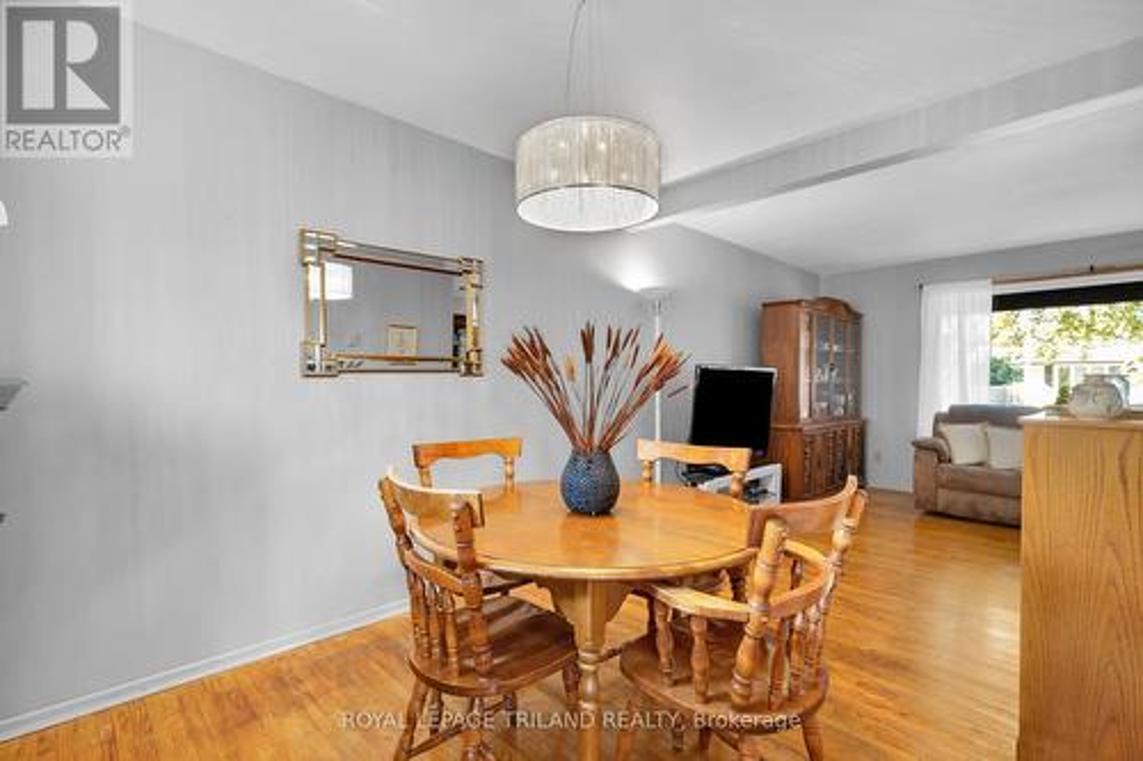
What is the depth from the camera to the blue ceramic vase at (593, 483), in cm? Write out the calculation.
Edge pixels: (590, 451), (589, 516)
Actual size across the view ~ 20.6 cm
Apparent size = sqrt((590 - 589)**2 + (516 - 451)**2) = 65 px
Focal length ~ 540 px
Distance = focal length * actual size / apparent size = 540 * 20.6 / 65 = 171.1 cm
